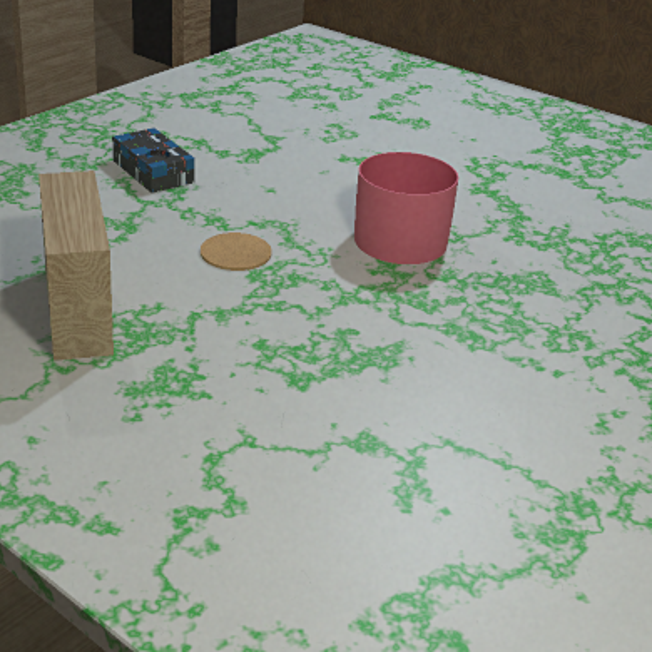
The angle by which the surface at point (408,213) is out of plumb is 0 deg.
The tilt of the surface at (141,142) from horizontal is 0 deg.
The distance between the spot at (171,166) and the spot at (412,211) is 35.1 centimetres.
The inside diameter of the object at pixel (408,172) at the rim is 11.6 centimetres.
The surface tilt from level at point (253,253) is 0 deg.
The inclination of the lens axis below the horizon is 33 deg.
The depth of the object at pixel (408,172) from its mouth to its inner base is 9.1 centimetres.
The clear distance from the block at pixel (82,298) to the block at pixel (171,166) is 20.2 centimetres.
